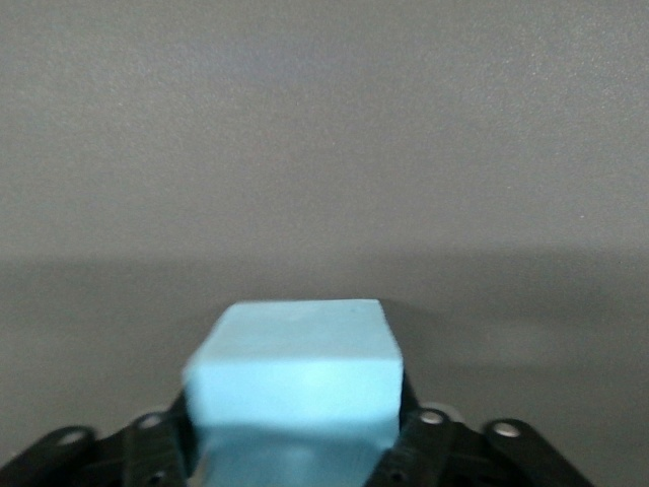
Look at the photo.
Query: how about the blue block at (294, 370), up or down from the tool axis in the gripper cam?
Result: up
